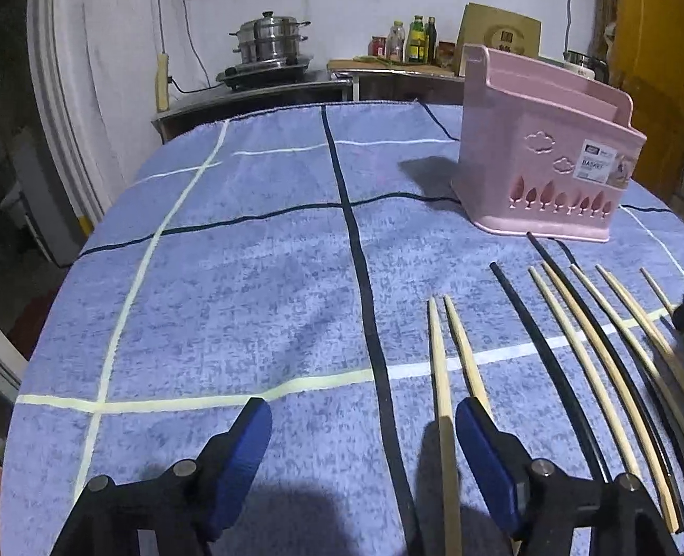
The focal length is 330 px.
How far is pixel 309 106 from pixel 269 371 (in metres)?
0.460

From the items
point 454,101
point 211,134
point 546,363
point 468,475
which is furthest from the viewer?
point 454,101

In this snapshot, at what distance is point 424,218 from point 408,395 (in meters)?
0.145

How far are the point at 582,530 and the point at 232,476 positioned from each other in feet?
0.465

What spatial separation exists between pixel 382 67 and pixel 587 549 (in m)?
1.227

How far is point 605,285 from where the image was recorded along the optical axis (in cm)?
18.1

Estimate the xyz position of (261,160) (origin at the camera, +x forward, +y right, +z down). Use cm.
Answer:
(34.3, -9.2, -13.4)

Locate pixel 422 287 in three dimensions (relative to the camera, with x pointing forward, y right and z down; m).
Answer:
(0.183, 0.046, 0.005)

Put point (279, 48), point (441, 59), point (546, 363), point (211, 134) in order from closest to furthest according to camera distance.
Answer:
point (546, 363) < point (211, 134) < point (279, 48) < point (441, 59)

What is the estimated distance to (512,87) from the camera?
19.0 centimetres

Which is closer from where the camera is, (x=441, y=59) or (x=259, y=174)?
(x=259, y=174)

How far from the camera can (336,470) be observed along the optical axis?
111mm

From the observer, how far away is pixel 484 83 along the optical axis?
0.606 feet

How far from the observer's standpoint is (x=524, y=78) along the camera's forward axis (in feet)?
0.603

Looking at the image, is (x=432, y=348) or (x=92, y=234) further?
(x=92, y=234)

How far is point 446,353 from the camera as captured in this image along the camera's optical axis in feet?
0.494

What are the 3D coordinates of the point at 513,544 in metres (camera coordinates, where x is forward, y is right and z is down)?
(0.079, 0.066, 0.101)

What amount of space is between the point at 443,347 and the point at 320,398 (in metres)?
0.064

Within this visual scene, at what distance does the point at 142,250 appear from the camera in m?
0.234

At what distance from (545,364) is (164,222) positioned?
311 millimetres

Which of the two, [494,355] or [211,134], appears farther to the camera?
[211,134]

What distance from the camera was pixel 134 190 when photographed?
34.1 centimetres

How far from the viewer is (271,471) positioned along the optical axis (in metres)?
0.112
